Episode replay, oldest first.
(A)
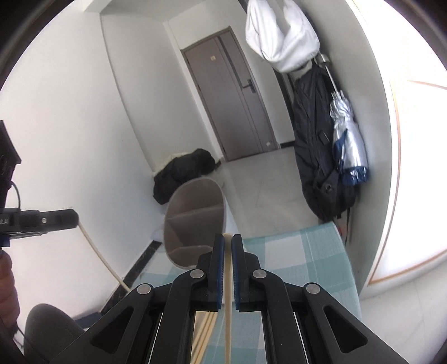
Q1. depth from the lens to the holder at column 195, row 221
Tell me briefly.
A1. 248mm.

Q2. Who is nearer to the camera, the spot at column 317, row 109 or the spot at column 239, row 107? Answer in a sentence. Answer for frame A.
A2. The closer one is the spot at column 317, row 109.

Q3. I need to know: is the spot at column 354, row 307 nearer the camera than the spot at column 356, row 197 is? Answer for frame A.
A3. yep

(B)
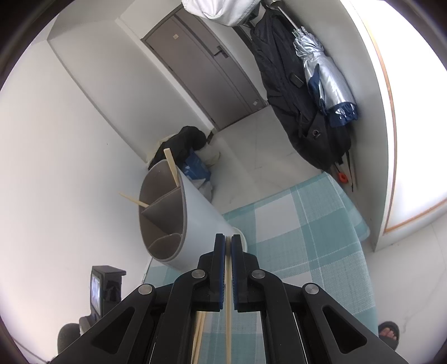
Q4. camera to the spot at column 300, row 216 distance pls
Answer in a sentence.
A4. It's 244mm away.

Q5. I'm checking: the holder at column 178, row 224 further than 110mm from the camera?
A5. yep

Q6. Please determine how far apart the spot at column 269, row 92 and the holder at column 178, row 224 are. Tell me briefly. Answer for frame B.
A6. Roughly 347mm.

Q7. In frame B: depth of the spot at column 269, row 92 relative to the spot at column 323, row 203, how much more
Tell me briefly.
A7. 116mm more distance.

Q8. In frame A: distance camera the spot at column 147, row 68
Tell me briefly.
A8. 1356mm.

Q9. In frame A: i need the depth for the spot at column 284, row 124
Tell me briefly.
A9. Maybe 2193mm.

